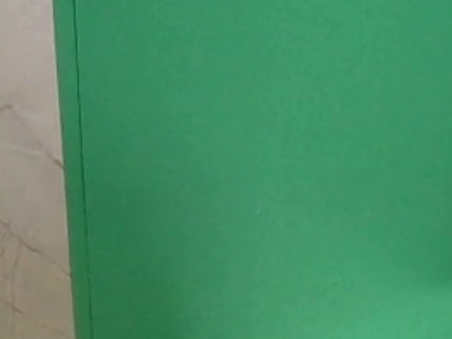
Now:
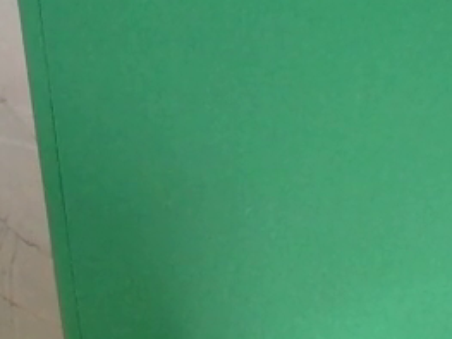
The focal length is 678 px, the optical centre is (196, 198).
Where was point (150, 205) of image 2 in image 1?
[152, 212]
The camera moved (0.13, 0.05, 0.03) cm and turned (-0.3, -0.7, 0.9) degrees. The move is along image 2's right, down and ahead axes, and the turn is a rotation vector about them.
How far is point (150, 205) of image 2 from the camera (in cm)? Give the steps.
Match in image 1: (152, 212)
Lens distortion: small
Without the rotation = (152, 212) rotated by (0.3, 0.7, -0.9) degrees = (161, 209)
Disparity in x = 161 - 150 = 11 px
Pixels from centre = 161 - 196 = -35 px
Depth = (focal length × move right - pixels from centre × move ahead) / disparity = (678 × 0.13 - (-35) × 0.03) / 11 = (88.14 - (-1.05)) / 11 = 89.19 / 11 = 8.1 cm
